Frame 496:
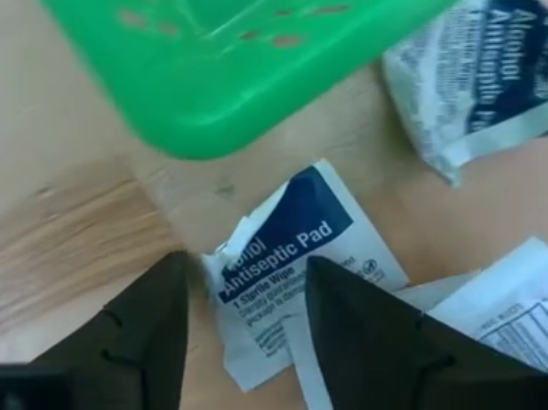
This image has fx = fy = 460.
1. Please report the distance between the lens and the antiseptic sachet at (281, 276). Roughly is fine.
The camera is separated from the antiseptic sachet at (281, 276) by 11 centimetres.
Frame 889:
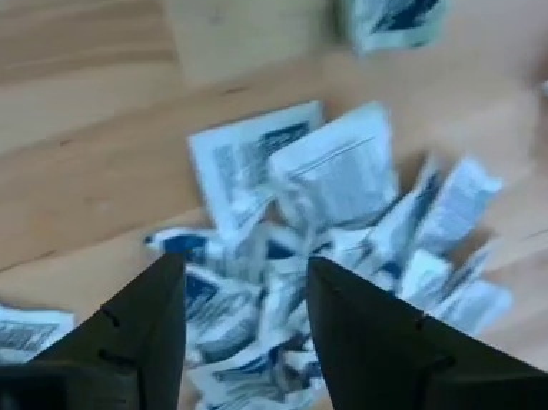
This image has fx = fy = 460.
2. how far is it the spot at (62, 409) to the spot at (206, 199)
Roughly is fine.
A straight line from the spot at (62, 409) to the spot at (206, 199) would be 14 centimetres long.
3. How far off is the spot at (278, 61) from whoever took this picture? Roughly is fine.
From the viewpoint of this photo, the spot at (278, 61) is 16 centimetres away.
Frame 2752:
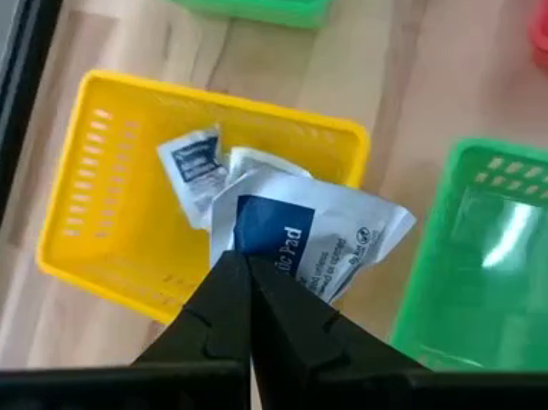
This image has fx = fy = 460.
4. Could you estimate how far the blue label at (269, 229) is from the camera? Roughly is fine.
The scene depth at the blue label at (269, 229) is 11 centimetres.
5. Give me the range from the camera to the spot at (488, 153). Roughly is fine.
The image puts the spot at (488, 153) at a depth of 20 centimetres.
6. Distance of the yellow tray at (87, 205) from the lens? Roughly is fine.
Looking through the camera, the yellow tray at (87, 205) is about 26 centimetres away.
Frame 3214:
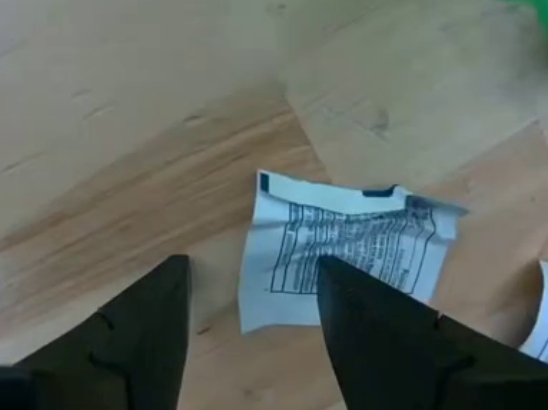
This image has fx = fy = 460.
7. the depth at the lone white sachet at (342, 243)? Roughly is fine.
Judging by eye, the lone white sachet at (342, 243) is 11 centimetres from the camera.
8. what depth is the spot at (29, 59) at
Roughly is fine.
Along the camera's viewing axis, the spot at (29, 59) is 8 centimetres out.
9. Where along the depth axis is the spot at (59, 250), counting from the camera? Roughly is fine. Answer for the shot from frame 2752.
Measured from the camera, the spot at (59, 250) is 25 centimetres away.
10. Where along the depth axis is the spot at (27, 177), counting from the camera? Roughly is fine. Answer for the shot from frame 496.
The spot at (27, 177) appears at a camera distance of 10 centimetres.
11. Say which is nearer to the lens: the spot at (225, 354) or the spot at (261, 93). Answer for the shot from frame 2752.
Between the spot at (225, 354) and the spot at (261, 93), the one more in the foreground is the spot at (225, 354).
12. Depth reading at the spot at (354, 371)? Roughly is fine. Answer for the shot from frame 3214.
The spot at (354, 371) has a depth from the camera of 9 centimetres.
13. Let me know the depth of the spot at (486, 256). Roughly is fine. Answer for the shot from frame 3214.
The z-distance from the camera to the spot at (486, 256) is 12 centimetres.
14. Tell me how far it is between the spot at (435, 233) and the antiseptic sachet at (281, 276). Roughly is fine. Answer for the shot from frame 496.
The distance from the spot at (435, 233) to the antiseptic sachet at (281, 276) is 4 centimetres.
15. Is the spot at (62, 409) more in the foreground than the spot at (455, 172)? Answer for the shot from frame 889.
Yes
